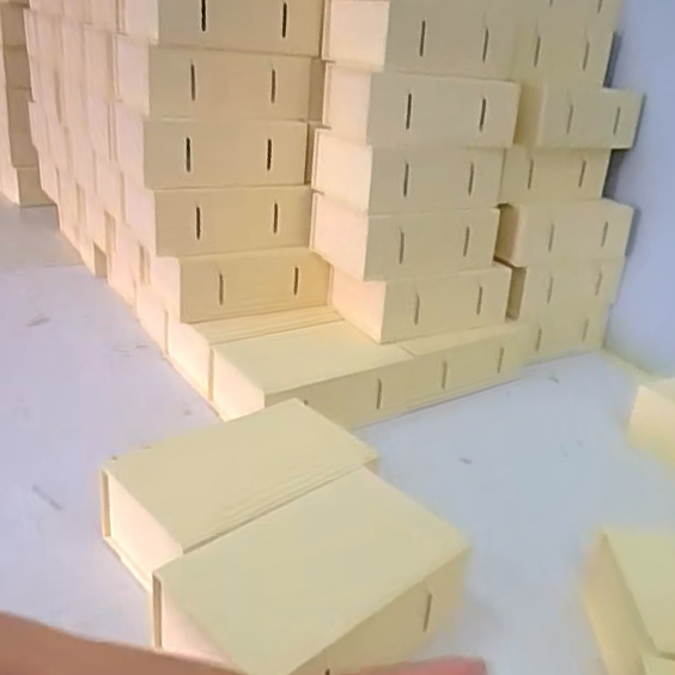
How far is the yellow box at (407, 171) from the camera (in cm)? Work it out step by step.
Edges: (311, 166), (500, 188)
Real size ≈ 19.0 cm
Apparent size = √((500 - 311)² + (188 - 166)²) = 190 px
Focal length ≈ 720 px
Distance = focal length × real size / apparent size = 720 × 19.0 / 190 = 72.0 cm
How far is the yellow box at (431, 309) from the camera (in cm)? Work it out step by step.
Edges: (329, 303), (508, 298)
Real size ≈ 18.6 cm
Apparent size = √((508 - 329)² + (303 - 298)²) = 179 px
Distance = focal length × real size / apparent size = 720 × 18.6 / 179 = 74.8 cm
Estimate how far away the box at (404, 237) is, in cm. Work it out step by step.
Edges: (311, 234), (495, 250)
Real size ≈ 18.7 cm
Apparent size = √((495 - 311)² + (250 - 234)²) = 185 px
Distance = focal length × real size / apparent size = 720 × 18.7 / 185 = 72.8 cm
